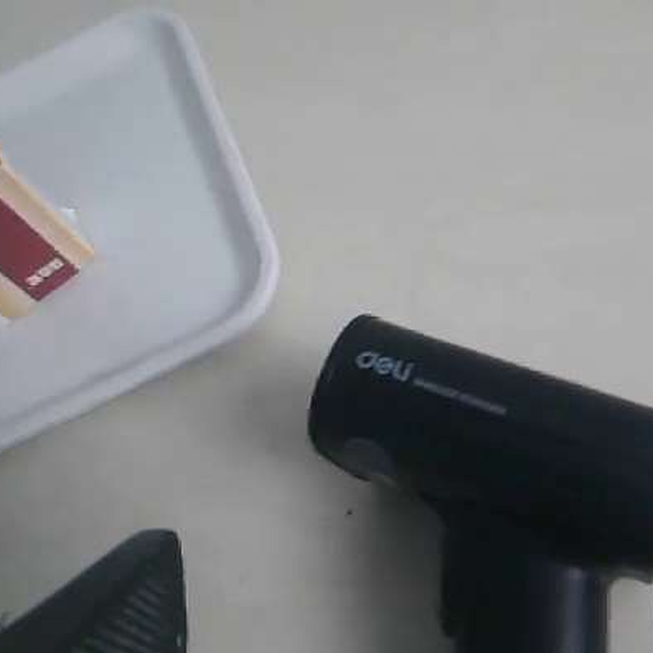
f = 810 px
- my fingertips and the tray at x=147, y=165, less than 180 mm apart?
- No.
